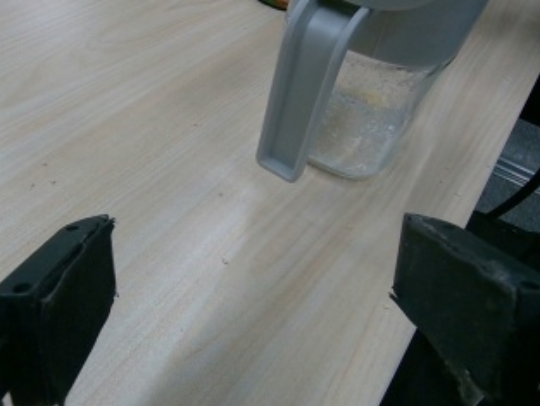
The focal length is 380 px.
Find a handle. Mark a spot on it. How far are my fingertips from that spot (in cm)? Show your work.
Where the fingertips would meet: at (257, 232), depth ~ 11.4 cm
Handle: at (323, 21), depth ~ 13.0 cm
Forward = object depth - fingertip depth = 13.0 - 11.4 = 1.6 cm
Right of the fingertips ~ 2.4 cm
Down from the fingertips ~ -7.2 cm
Straight-line distance = sqrt(forward**2 + right**2 + down**2) = sqrt(1.6**2 + 2.4**2 + (-7.2)**2) = 7.8 cm
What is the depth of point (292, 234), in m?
0.179
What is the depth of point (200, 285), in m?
0.160
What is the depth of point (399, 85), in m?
0.155
